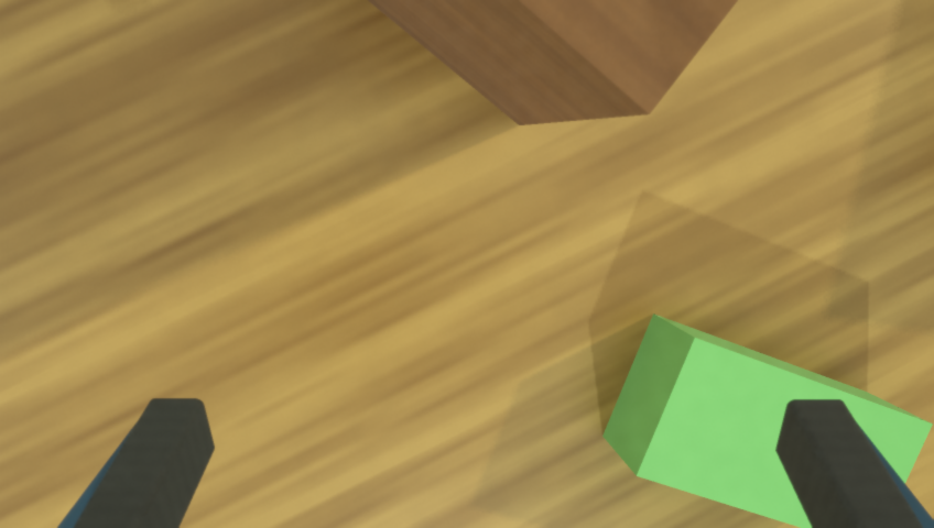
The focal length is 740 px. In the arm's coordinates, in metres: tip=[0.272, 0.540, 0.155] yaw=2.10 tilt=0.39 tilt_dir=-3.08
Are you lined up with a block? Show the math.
Block: pixel (732, 419)
Spot straight below the gripper: (441, 322)
Offset right in the picture ≈ 0.056 m
Offset up in the picture ≈ -0.018 m
Picture right, in the arm's axes = (cos(yaw), sin(yaw)) = (cos(2.10), sin(2.10)) = (-0.505, 0.863)
Picture up, in the arm's axes = (-sin(yaw), cos(yaw)) = (-0.863, -0.505)
Move = offset right × picture right + offset up × picture up = 0.056 × (-0.505, 0.863) + (-0.018) × (-0.863, -0.505) = (-0.013, 0.057) m
Target = tip + move = (0.272, 0.540) + (-0.013, 0.057) = (0.259, 0.597) m
Length of the move = √((-0.013)² + 0.057²) = 0.058 m
Lined up (within 0.02 m)? 0.058 ≥ 0.02, so no
